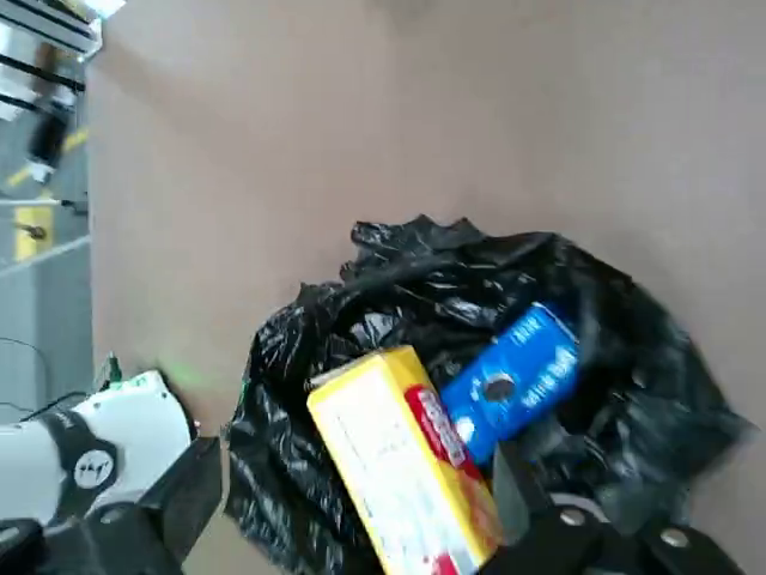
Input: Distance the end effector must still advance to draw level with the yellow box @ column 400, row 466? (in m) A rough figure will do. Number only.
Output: 0.15
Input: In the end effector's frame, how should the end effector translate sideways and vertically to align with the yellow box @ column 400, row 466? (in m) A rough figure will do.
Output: right by 0.02 / down by 0.09
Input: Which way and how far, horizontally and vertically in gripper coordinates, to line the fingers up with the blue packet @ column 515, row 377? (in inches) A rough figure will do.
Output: right by 4 / down by 1
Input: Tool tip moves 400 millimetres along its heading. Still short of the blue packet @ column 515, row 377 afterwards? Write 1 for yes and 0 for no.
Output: 0
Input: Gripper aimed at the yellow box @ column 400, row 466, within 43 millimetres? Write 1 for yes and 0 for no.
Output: 0
